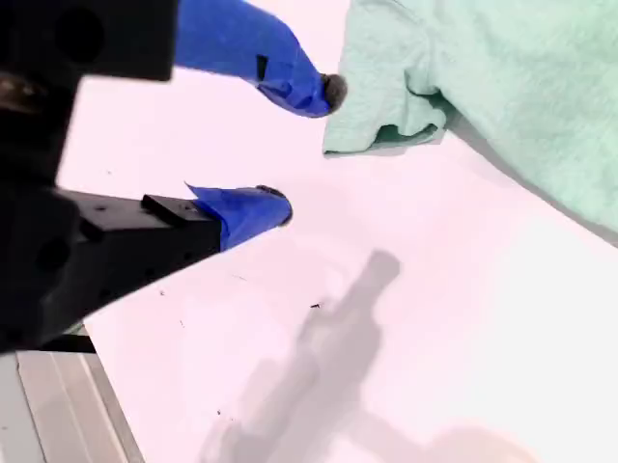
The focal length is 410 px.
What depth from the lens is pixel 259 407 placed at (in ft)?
0.662

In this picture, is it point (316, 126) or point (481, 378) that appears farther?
point (316, 126)

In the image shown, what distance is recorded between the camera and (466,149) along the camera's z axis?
171 mm

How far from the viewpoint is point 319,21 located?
0.241 meters

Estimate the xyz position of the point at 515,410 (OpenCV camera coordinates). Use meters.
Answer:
(0.061, 0.068, 0.141)

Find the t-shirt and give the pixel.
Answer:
[502,77]

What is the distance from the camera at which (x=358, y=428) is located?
0.171 meters

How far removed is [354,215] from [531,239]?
76mm

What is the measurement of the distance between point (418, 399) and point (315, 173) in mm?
124

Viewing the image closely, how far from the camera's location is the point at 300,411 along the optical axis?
0.188 meters

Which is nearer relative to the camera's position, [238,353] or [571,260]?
[571,260]

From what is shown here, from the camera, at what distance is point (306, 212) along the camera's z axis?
0.701ft

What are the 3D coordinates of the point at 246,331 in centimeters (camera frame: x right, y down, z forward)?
(-4.4, 6.2, 21.8)

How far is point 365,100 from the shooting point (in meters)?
0.198

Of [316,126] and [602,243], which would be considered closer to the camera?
[602,243]

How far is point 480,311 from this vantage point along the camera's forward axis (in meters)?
0.154

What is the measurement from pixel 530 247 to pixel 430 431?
3.24 inches

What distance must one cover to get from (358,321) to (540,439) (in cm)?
7.7
